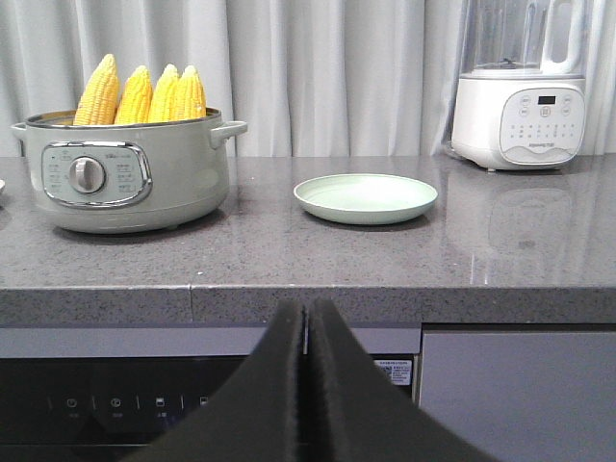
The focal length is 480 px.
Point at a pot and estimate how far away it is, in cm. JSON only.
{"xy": [140, 177], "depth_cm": 53.4}
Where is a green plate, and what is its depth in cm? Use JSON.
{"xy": [351, 197], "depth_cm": 71.4}
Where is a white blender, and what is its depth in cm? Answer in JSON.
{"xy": [518, 115], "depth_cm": 81.9}
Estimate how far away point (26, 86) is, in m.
1.017
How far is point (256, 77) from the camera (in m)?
1.021
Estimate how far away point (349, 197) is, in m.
0.714
